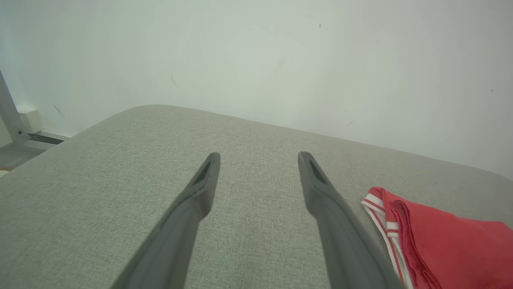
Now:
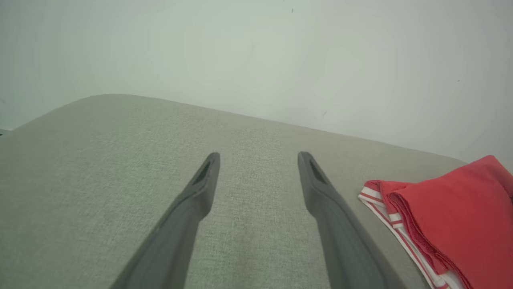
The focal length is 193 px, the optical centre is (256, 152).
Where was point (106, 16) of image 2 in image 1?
[151, 35]
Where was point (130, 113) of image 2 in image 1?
[173, 123]
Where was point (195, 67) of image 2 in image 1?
[227, 79]
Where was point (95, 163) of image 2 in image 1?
[150, 166]
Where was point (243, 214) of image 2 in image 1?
[280, 216]
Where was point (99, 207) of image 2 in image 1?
[159, 204]
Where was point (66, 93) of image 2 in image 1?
[112, 103]
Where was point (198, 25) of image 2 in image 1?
[232, 42]
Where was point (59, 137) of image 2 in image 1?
[118, 142]
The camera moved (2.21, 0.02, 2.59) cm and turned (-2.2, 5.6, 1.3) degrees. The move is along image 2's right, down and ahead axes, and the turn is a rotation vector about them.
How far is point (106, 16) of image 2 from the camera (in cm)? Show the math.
Match in image 1: (151, 35)
Lens distortion: too large to triangulate
Estimated depth ≈ 46.3 cm
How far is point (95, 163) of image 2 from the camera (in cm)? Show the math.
Match in image 1: (150, 166)
Lens distortion: too large to triangulate
Estimated depth ≈ 22.7 cm
